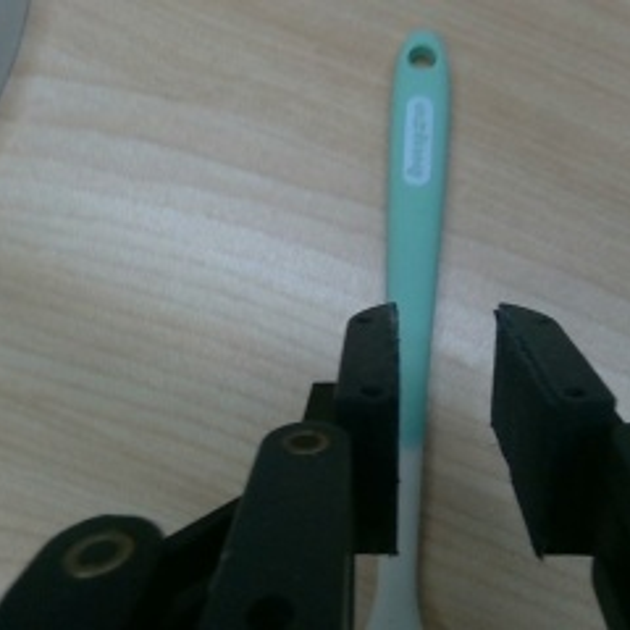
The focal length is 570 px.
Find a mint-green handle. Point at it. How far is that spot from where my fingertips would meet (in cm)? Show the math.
Where the fingertips would meet: pixel (442, 358), depth ≈ 11.2 cm
Mint-green handle: pixel (421, 93), depth ≈ 14.4 cm
Ahead = object depth - fingertip depth = 14.4 - 11.2 = 3.2 cm
Right of the fingertips ≈ -0.3 cm
Down from the fingertips ≈ -6.5 cm
Distance = √(ahead² + right² + down²) = √(3.2² + (-0.3)² + (-6.5)²) = 7.3 cm
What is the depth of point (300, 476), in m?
0.07
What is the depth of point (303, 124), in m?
0.15
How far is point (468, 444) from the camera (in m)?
0.14
